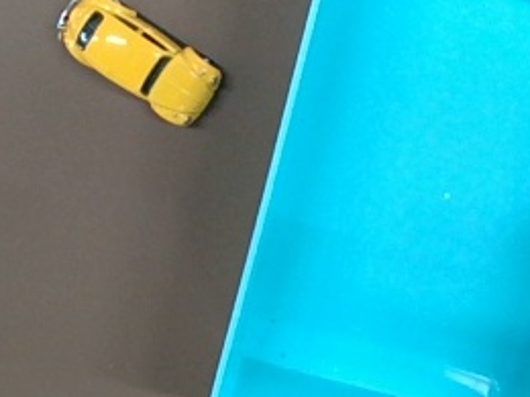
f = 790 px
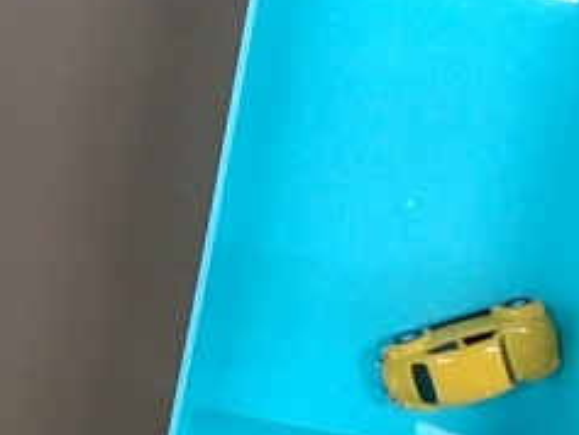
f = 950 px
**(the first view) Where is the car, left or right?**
Left.

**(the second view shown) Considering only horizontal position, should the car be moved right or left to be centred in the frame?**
Left.

